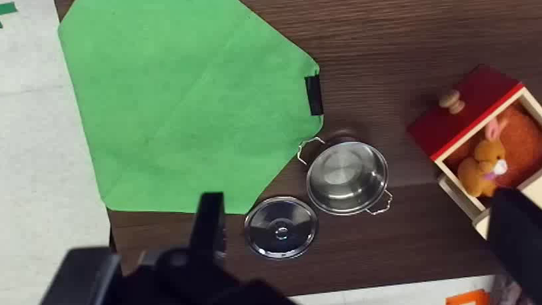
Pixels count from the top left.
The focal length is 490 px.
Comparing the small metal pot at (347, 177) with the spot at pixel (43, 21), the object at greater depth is the spot at pixel (43, 21).
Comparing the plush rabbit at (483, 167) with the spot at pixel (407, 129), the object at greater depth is the spot at pixel (407, 129).
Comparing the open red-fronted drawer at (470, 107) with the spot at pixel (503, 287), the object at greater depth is the spot at pixel (503, 287).
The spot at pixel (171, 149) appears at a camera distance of 56.1cm.
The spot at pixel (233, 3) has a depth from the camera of 49.5cm.
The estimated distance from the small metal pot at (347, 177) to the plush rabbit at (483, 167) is 16.3cm.
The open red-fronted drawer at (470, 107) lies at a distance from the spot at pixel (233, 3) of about 26.3cm.
